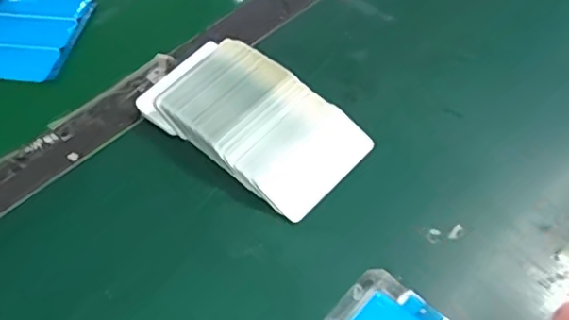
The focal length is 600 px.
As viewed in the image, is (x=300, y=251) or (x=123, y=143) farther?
(x=123, y=143)

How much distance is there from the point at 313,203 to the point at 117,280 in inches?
5.02

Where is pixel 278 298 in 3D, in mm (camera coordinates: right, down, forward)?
(-5, 79, 348)

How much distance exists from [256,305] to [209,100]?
14.2cm

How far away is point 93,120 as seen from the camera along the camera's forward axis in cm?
42.6

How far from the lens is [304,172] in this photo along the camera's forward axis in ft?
1.269

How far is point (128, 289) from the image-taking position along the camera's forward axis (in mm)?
349

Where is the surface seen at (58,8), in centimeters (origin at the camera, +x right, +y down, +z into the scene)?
(-20.5, -13.8, 52.1)

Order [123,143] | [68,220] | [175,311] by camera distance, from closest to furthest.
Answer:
1. [175,311]
2. [68,220]
3. [123,143]

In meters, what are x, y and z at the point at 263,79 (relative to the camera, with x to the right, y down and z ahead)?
(-0.016, -0.057, 0.418)

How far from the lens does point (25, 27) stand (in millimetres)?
502

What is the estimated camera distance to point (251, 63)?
0.428 m

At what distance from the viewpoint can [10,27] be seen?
50.4cm

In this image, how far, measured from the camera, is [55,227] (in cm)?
37.2

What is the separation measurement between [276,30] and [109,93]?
0.147m

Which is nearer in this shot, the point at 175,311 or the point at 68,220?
the point at 175,311

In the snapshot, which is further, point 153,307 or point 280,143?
point 280,143

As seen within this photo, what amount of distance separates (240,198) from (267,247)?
0.039 m

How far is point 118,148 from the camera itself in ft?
1.351

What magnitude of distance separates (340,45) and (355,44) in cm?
1.2

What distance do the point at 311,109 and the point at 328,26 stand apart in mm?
119

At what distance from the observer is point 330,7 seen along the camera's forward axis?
51.7 centimetres

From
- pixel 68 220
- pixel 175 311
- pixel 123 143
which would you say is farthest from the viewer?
pixel 123 143
